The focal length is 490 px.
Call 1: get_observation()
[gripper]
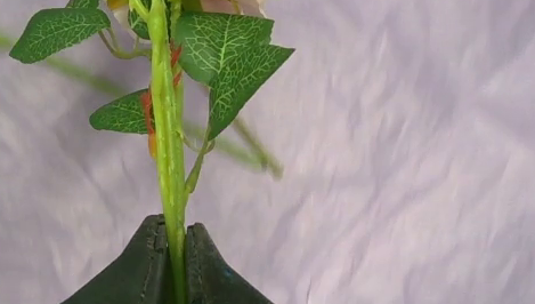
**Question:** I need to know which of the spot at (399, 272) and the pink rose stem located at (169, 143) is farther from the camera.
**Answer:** spot at (399, 272)

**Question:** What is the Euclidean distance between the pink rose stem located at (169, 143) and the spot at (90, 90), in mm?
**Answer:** 166

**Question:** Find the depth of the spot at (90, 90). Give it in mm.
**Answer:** 290

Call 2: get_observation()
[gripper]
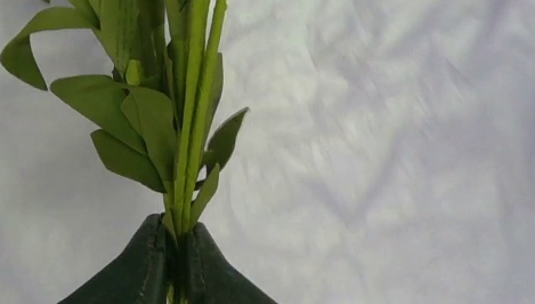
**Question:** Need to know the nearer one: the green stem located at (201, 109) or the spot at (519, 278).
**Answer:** green stem located at (201, 109)

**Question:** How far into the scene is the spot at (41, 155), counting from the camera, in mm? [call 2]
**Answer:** 219

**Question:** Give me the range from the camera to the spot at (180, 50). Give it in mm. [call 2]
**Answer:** 136

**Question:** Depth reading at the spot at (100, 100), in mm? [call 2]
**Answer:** 143

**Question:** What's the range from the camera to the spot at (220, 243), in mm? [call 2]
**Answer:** 242

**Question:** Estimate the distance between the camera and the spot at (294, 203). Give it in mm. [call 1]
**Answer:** 307

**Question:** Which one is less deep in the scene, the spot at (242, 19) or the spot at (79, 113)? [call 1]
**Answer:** spot at (242, 19)

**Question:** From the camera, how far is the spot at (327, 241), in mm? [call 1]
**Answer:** 309

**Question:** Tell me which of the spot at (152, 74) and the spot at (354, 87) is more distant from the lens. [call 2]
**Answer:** spot at (354, 87)

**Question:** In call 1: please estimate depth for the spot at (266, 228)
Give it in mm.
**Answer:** 303

